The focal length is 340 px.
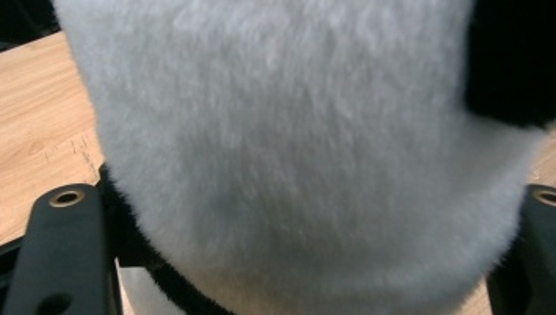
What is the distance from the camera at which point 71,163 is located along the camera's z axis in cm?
25.1

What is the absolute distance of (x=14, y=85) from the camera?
1.051 ft

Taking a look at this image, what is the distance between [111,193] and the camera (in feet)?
0.257

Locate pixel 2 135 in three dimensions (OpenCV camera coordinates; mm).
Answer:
(-232, -18, 275)

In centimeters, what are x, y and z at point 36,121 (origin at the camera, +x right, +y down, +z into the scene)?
(-20.8, -3.1, 28.3)

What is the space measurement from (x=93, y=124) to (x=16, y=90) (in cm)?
11.1

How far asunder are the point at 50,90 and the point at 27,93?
2.2 centimetres

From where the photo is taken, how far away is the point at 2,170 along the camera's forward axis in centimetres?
25.1

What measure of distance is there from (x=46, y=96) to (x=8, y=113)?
33 millimetres

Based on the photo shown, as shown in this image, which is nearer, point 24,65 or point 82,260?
point 82,260

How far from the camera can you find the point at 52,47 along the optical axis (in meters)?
0.363

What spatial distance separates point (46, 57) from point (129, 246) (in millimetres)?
366

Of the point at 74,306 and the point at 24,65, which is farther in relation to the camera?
the point at 24,65

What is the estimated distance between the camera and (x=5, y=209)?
22.7 cm

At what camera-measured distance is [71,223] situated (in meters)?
0.067

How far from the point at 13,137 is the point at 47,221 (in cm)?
27.2

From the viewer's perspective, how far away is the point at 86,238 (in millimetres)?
63

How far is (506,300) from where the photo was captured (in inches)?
2.78

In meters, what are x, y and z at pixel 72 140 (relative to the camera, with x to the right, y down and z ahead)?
(-0.165, -0.014, 0.266)
